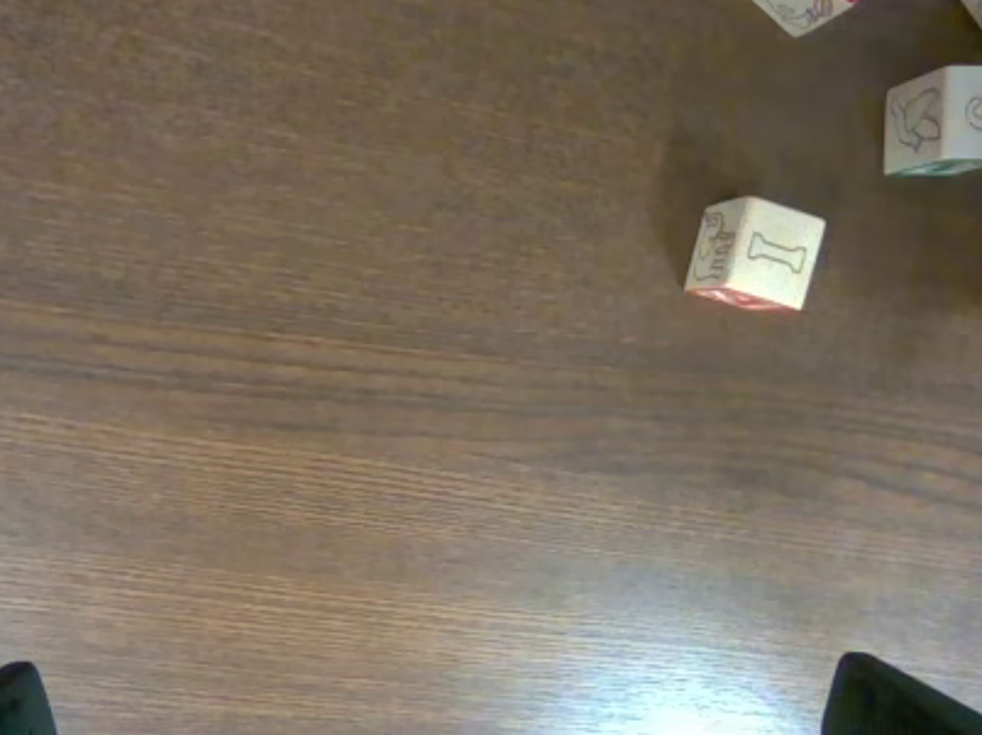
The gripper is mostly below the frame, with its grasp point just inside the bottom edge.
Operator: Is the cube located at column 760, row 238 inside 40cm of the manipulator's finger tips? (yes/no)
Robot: yes
